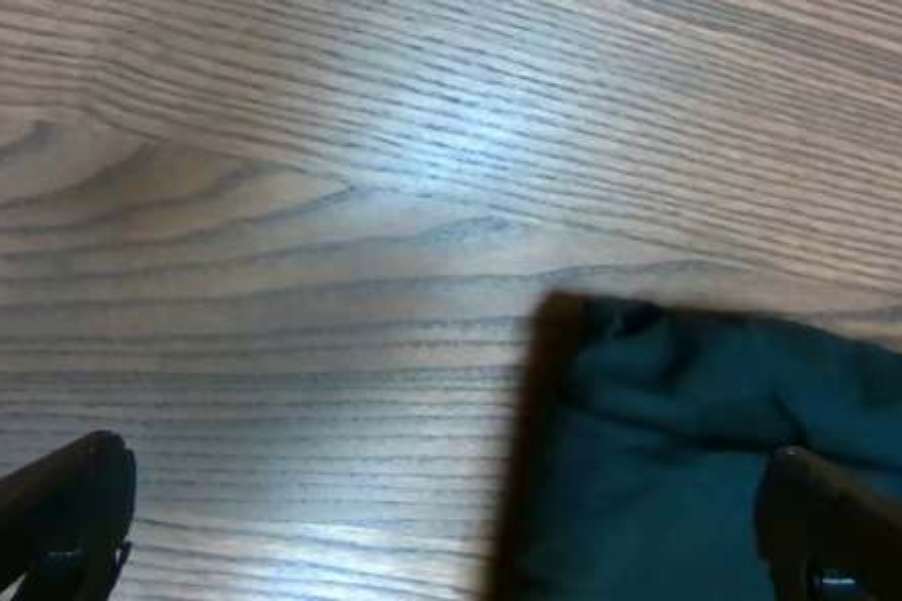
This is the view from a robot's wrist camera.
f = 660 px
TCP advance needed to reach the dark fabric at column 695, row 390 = 4.2 inches.
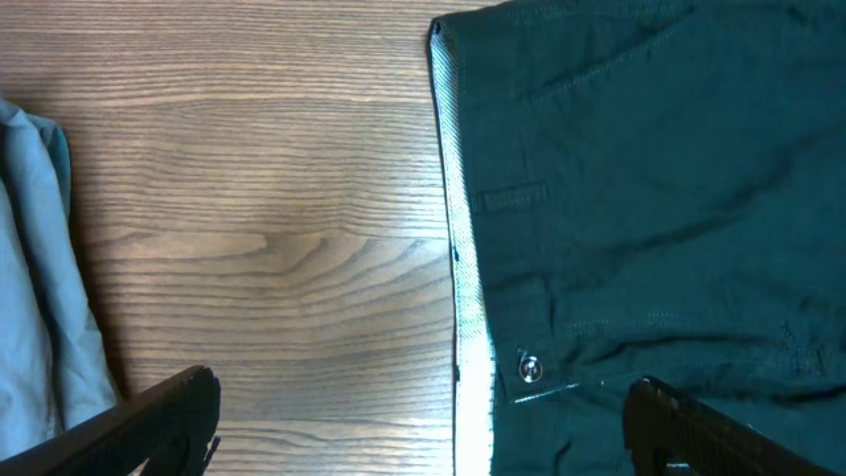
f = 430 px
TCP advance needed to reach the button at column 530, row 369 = 5.7 inches.
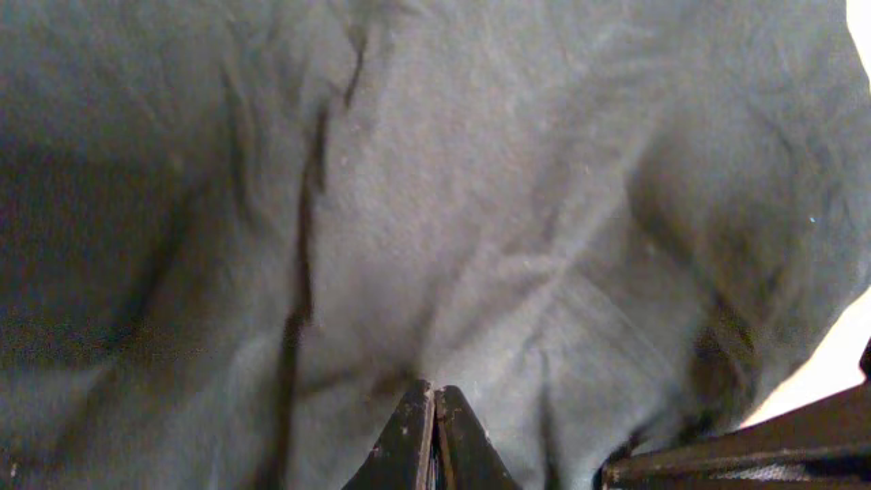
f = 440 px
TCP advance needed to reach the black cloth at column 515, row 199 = 2.7 inches.
